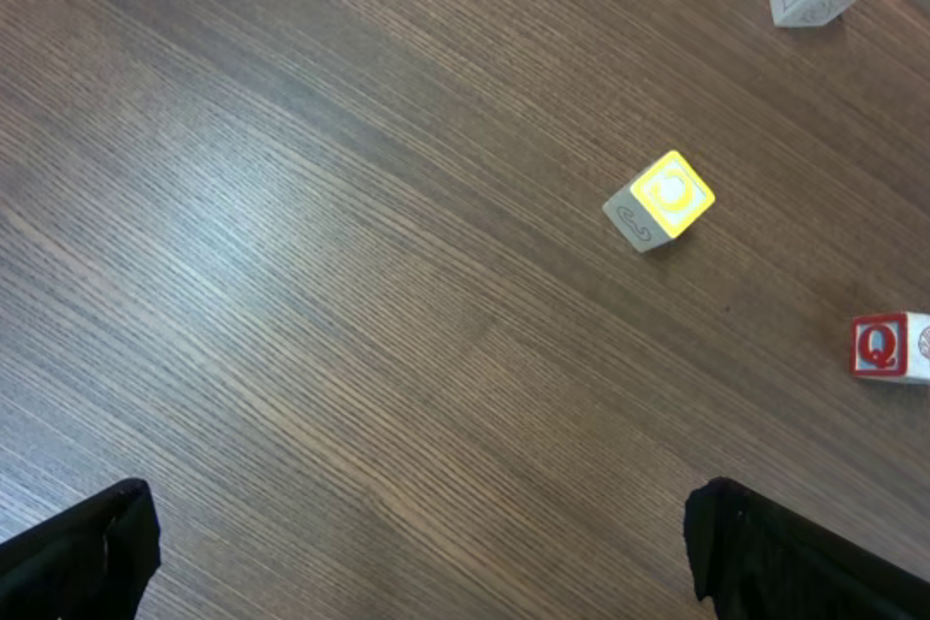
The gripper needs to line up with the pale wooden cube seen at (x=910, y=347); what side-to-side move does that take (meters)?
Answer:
Estimate: 0.215 meters to the right.
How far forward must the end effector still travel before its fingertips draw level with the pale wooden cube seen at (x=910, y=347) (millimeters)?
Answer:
146 millimeters from the fingertips.
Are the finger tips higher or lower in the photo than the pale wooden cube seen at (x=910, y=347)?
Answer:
The finger tips are lower in the photo.
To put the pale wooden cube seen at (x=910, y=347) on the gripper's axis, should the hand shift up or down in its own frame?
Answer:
Shift down.
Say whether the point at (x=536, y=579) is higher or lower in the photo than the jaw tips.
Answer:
The point at (x=536, y=579) is lower in the photo.
